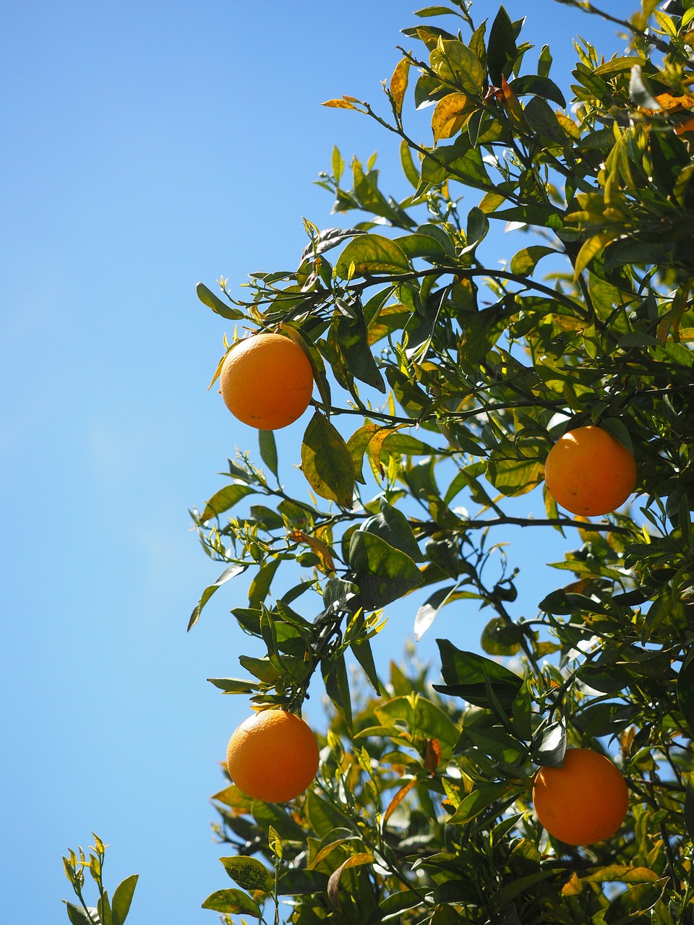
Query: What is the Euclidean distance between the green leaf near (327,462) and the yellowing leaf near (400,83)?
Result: About 33.2 cm
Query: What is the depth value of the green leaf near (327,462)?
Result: About 99.5 cm
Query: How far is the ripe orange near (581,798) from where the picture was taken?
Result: About 97.2 cm
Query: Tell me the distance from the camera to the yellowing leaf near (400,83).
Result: About 105.9 cm
